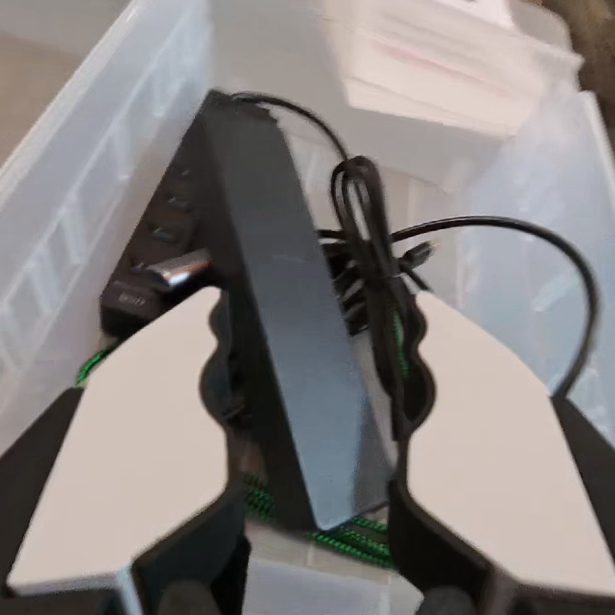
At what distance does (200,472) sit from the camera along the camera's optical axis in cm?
7.6

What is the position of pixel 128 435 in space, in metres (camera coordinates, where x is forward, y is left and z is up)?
(0.083, 0.029, -0.021)

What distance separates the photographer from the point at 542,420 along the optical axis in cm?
8.6

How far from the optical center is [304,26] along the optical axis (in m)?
0.292

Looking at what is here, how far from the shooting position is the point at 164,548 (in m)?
0.065

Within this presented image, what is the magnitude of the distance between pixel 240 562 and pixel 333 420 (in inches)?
2.39

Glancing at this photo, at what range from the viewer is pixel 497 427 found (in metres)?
0.085

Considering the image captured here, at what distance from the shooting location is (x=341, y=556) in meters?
0.205

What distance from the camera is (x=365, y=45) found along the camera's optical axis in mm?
297

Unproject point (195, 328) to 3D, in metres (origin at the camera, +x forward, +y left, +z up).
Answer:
(0.110, 0.024, -0.005)

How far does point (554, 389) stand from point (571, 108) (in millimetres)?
159

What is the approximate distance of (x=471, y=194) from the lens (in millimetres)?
349

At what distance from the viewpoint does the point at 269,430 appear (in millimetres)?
192

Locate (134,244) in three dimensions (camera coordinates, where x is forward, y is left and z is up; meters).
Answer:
(0.227, 0.076, 0.027)
